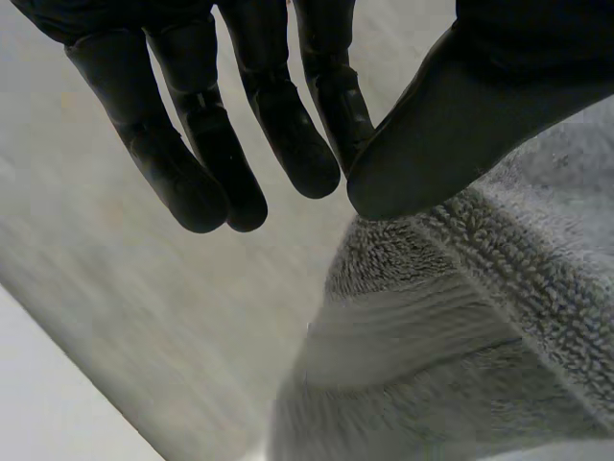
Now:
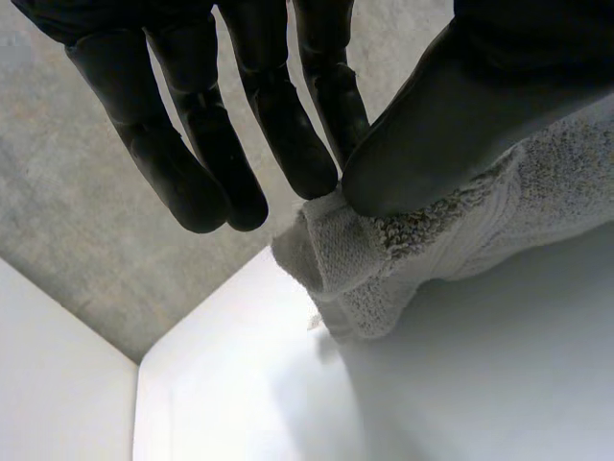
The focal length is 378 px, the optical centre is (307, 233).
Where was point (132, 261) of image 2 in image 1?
[211, 375]
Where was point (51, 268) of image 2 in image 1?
[126, 379]
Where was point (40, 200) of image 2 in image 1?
[124, 305]
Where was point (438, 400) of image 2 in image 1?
out of view
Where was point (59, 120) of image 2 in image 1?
[151, 222]
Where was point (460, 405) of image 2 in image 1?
out of view
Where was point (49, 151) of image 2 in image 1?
[138, 254]
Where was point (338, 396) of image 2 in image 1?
out of view
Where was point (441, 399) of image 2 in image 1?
out of view
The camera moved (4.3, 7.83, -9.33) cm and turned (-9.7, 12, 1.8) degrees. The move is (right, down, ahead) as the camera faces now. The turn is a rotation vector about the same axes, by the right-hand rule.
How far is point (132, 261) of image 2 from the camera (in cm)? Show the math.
Match in image 1: (211, 375)
Lens distortion: small
With the camera's turn undone = (211, 375) rotated by (9.7, -12, -1.8) degrees = (132, 318)
Disparity in y = 318 − 261 = 57 px
Pixels from centre = 318 − 233 = 85 px
Depth = (focal length × move down − pixels from centre × move ahead) ÷ disparity = (378 × 7.83 − 85 × (-9.33)) ÷ 57 = (2959.74 − (-793.05)) ÷ 57 = 3752.79 ÷ 57 = 65.8 cm
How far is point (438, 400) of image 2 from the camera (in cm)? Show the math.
Match in image 1: out of view, so can't triangulate
Estimated depth ≈ 28.1 cm
